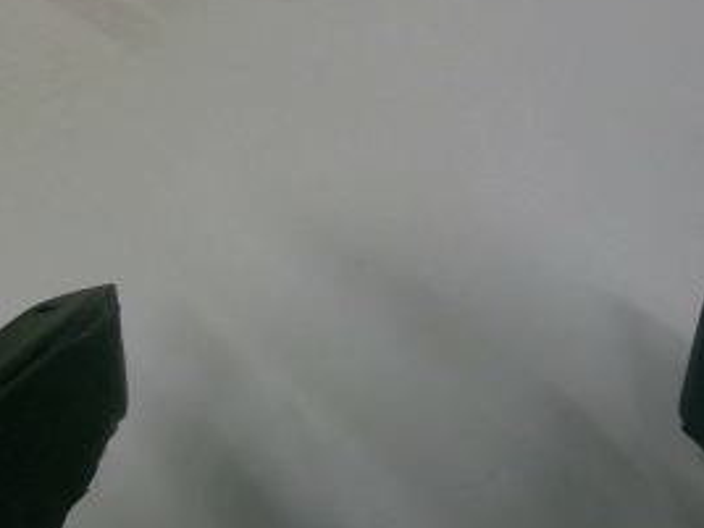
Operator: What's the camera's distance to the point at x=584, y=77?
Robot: Roughly 167mm.
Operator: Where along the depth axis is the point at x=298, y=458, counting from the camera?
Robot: It's roughly 113mm from the lens.
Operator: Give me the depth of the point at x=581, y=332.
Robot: Estimated at 124mm.
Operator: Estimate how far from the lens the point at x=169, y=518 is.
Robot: The point at x=169, y=518 sits about 109mm away.
